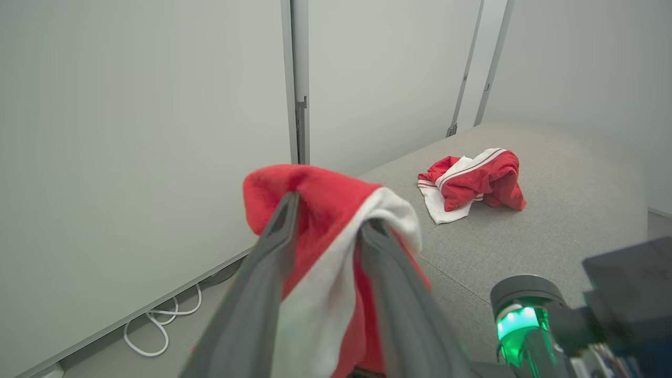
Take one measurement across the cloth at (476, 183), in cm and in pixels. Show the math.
True size: about 16.9 cm
Opposite edges: (422, 193), (517, 177)
Apparent size = sqrt((517 - 422)^2 + (193 - 177)^2) = 96 px
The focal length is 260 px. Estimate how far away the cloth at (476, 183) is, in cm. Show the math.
Depth = focal length * true size / apparent size = 260 * 16.9 / 96 = 45.8 cm
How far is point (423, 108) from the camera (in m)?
1.206
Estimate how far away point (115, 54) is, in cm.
41.6
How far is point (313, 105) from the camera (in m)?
0.758
